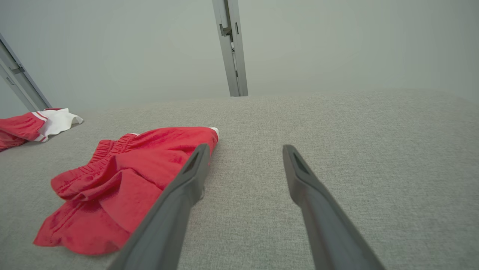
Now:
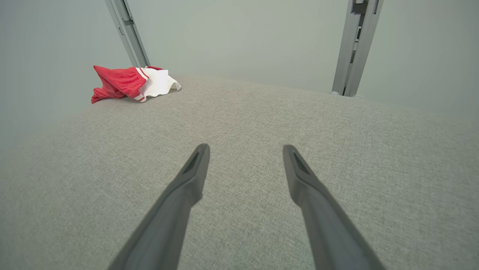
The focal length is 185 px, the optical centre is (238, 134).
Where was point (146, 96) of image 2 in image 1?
[47, 136]
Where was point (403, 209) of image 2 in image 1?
[234, 152]
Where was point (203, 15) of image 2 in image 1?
[99, 51]
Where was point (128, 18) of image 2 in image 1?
[16, 67]
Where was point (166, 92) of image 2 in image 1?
[68, 127]
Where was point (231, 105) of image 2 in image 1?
[130, 123]
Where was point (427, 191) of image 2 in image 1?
[250, 138]
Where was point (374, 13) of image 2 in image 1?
[237, 33]
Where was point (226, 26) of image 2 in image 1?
[125, 58]
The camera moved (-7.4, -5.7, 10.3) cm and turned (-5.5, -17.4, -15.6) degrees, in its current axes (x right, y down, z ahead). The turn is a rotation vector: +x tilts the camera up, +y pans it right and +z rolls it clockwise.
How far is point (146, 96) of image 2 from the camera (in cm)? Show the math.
Same point in image 1: (47, 136)
Lens distortion: too large to triangulate
Depth ≈ 39.4 cm
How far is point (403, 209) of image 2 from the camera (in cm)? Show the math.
Same point in image 1: (234, 152)
Lens distortion: too large to triangulate
Depth ≈ 15.5 cm
